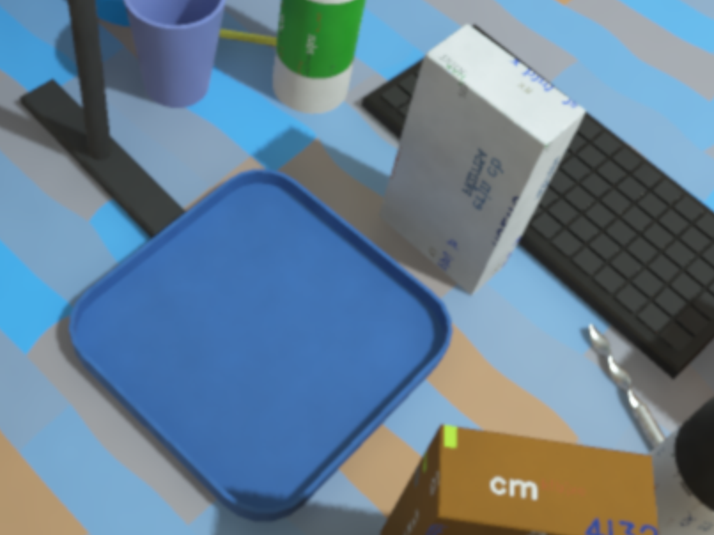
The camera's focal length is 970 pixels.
**The box at x=514, y=527 or the point at x=594, y=341: which one is farther away from the camera?**
The point at x=594, y=341

**Camera-wise, the point at x=248, y=463 or the point at x=392, y=135, which is closer?**
The point at x=248, y=463

**Figure out whether the point at x=707, y=277 or the point at x=73, y=335 is nearer the camera.**
The point at x=73, y=335

**What's the distance from my viewpoint to the tray at x=261, y=341?**
0.640 metres

**i need the depth for the point at x=408, y=503**
0.502 metres

**what is distance of the point at x=420, y=431 to the camera**
0.627 metres

**Report the point-to-point distance between the point at x=420, y=431 and the box at x=514, y=527.**
0.203 metres

